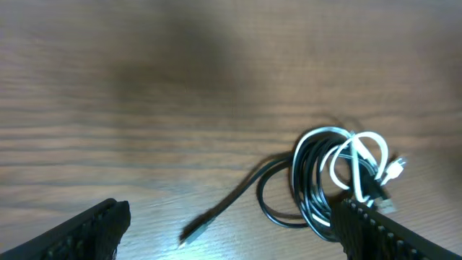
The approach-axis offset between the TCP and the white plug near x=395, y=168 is 15 centimeters.
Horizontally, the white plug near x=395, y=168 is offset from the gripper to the right.
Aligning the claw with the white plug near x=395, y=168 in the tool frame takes 19 centimeters right and 9 centimeters down.
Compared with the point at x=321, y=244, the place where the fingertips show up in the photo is higher.
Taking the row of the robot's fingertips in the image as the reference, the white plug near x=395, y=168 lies above it.
